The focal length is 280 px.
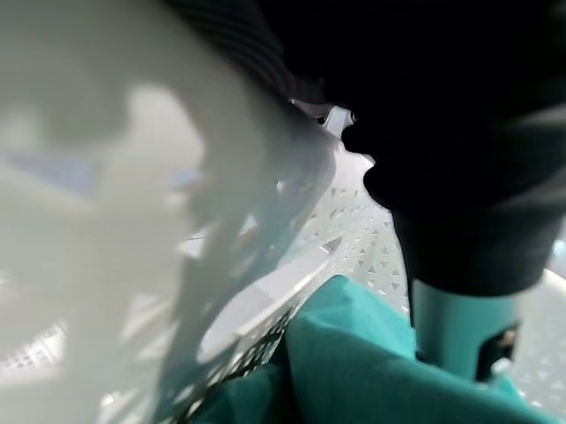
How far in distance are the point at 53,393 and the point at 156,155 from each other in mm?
42

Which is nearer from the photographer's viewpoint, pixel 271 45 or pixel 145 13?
pixel 145 13

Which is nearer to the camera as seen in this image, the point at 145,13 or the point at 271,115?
the point at 145,13

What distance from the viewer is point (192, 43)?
0.116 feet

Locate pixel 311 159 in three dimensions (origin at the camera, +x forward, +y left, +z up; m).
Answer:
(0.079, -0.006, 0.020)

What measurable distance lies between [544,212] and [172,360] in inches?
2.88

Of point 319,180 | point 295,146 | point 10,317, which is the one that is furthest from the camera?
point 319,180

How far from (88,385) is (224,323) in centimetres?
3.0

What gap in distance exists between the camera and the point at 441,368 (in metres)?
0.068

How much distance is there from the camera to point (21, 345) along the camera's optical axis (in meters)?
0.028

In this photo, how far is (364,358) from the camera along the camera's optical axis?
0.200ft

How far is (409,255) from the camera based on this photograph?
0.062 meters

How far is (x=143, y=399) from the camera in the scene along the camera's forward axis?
5.3 centimetres

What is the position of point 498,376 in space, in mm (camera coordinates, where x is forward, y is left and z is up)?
(68, -51, -37)

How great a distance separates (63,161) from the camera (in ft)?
0.095

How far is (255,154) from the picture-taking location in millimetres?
52

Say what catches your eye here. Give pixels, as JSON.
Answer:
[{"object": "teal cloth", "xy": [354, 353]}]

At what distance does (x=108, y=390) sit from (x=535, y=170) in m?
0.086
